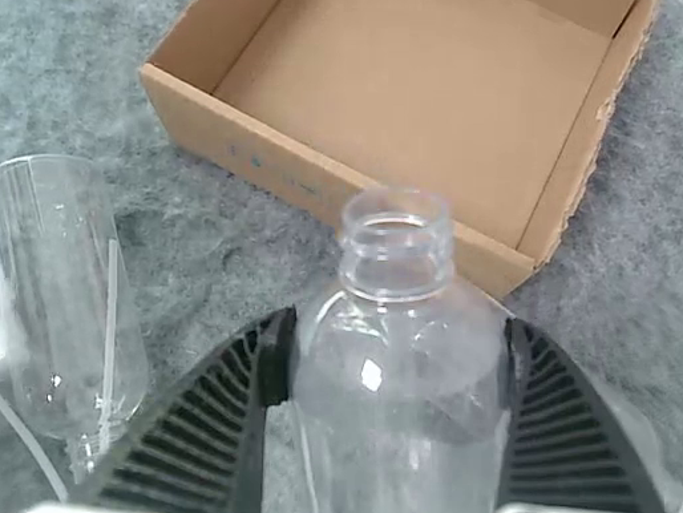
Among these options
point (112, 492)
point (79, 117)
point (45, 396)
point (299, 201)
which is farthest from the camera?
point (79, 117)

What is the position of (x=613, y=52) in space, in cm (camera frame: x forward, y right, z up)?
(27.0, 12.6, 9.5)

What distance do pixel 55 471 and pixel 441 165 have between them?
193 mm

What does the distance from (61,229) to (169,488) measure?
187 mm

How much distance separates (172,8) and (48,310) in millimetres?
164

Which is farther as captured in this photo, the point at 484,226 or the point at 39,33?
the point at 39,33

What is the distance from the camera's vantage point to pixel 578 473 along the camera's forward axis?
0.085m

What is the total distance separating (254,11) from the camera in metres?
0.278

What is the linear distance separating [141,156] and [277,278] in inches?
3.36

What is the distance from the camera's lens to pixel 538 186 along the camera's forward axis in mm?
261

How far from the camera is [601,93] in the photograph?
0.244m

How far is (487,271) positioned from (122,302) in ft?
0.460

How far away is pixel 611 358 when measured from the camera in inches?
9.20

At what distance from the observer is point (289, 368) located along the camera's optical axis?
132mm

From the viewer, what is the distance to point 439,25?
0.295 metres

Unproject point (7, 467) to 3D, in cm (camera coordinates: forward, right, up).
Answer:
(22.4, -11.9, -7.5)

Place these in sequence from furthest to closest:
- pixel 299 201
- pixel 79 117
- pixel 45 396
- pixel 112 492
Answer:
pixel 79 117 → pixel 299 201 → pixel 45 396 → pixel 112 492

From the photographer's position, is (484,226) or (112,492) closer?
(112,492)

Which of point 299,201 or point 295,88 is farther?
point 295,88

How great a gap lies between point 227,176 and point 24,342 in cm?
10.1

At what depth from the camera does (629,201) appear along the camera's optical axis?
0.259 meters

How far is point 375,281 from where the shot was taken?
136mm

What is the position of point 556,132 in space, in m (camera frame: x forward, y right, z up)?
(0.271, 0.100, 0.058)
